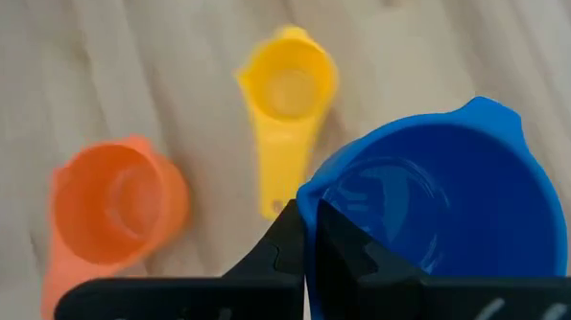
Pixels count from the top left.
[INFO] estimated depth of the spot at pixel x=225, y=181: 252 millimetres
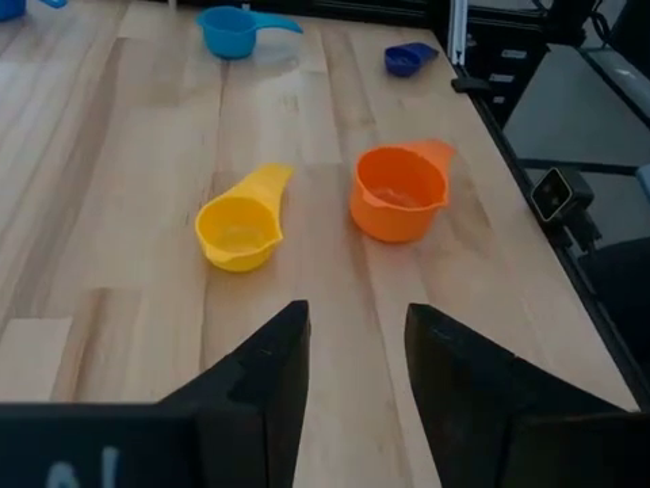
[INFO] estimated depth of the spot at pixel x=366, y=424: 300 millimetres
